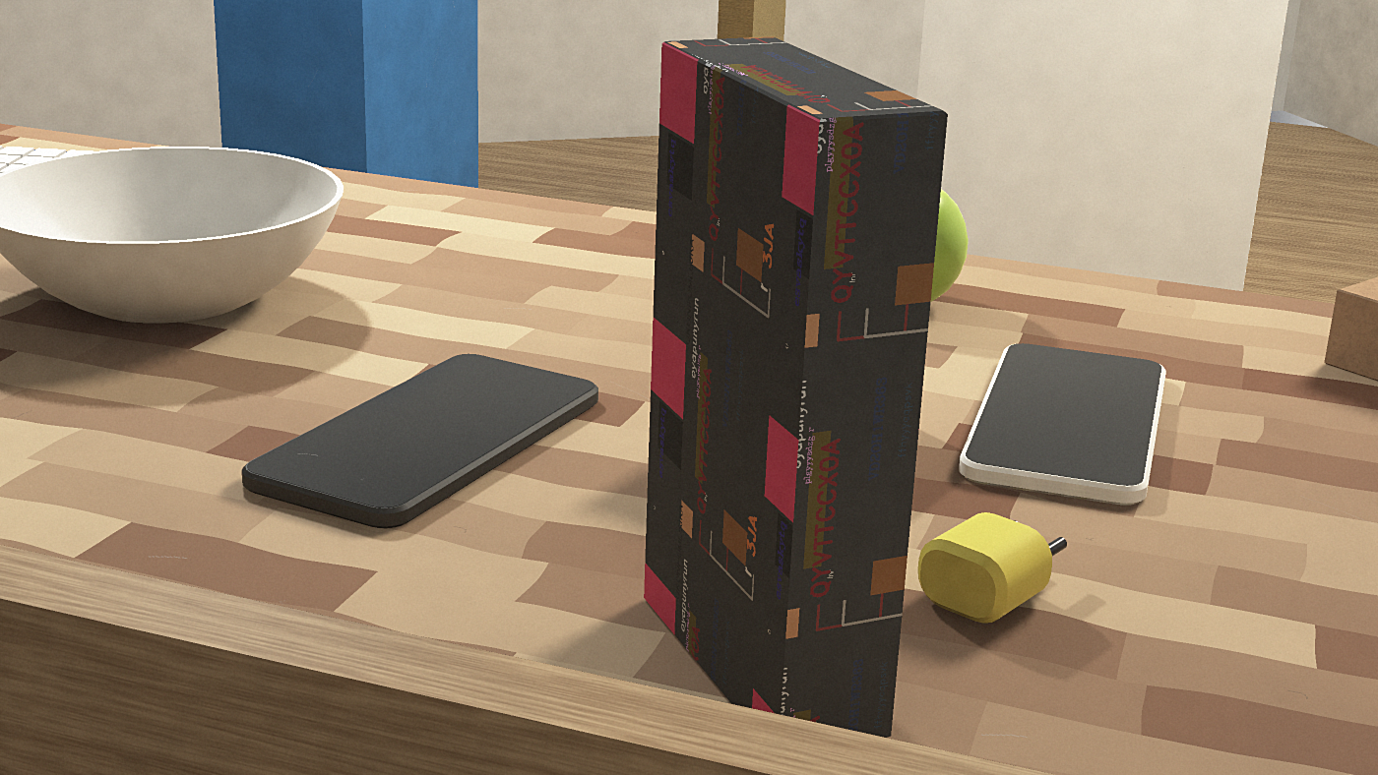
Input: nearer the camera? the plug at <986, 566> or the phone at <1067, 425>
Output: plug
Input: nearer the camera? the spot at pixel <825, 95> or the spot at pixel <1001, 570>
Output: spot at pixel <825, 95>
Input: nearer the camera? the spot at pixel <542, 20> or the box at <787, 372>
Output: box at <787, 372>
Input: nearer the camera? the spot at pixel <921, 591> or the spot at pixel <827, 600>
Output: spot at pixel <827, 600>
